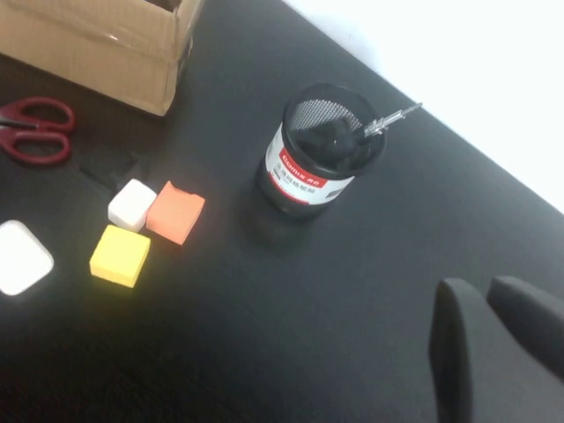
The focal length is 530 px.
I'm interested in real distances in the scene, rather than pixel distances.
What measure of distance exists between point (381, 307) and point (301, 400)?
0.381 feet

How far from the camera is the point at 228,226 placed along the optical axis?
1.597 feet

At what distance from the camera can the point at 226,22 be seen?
0.59 m

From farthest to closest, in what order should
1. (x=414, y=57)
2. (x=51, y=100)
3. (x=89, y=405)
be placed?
1. (x=414, y=57)
2. (x=51, y=100)
3. (x=89, y=405)

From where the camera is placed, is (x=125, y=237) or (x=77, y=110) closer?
(x=125, y=237)

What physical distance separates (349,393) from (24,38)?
402 millimetres

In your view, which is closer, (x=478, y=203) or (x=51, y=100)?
(x=51, y=100)

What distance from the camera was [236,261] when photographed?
0.47 metres

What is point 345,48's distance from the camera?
2.021 ft

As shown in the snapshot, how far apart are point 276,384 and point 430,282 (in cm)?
18.7

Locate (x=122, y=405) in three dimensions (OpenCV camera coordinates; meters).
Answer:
(-0.114, 0.142, 0.403)

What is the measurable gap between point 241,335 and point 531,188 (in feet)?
1.27

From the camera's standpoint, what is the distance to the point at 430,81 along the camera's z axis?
58.3cm

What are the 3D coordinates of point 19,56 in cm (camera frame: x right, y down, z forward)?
(-22.2, -14.0, 46.5)

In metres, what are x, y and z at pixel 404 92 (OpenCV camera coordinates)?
(0.149, -0.145, 0.615)

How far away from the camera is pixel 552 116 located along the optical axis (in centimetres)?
53.4

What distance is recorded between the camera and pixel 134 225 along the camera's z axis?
0.43m

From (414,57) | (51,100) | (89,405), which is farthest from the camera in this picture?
(414,57)

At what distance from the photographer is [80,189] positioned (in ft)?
1.52

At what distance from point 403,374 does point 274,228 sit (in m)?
0.17

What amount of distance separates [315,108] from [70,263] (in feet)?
0.81

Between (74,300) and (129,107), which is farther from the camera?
(129,107)

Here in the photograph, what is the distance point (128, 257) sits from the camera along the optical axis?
1.364ft
